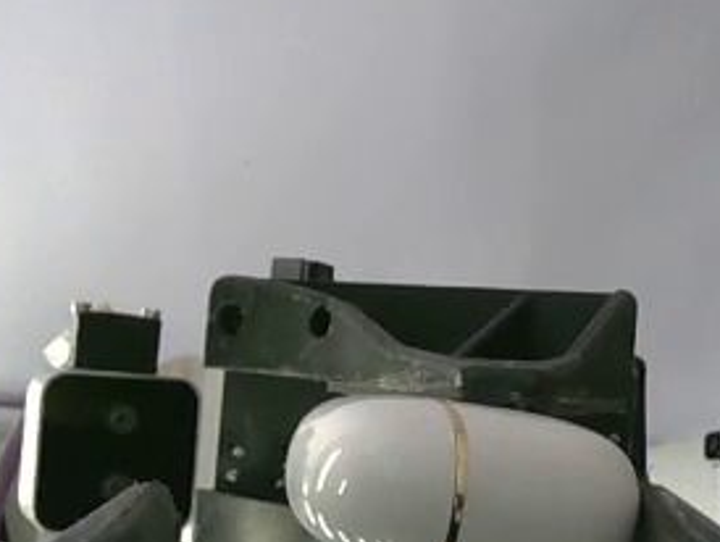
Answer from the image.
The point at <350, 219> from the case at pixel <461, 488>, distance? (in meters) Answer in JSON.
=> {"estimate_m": 0.62}
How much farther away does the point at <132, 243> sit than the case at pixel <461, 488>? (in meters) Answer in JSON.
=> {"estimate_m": 0.64}
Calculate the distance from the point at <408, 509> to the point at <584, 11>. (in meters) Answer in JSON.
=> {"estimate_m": 0.58}
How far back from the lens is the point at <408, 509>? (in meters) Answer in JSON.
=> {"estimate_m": 0.13}
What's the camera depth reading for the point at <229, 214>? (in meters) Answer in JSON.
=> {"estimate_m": 0.75}
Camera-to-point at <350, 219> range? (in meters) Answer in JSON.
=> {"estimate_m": 0.75}
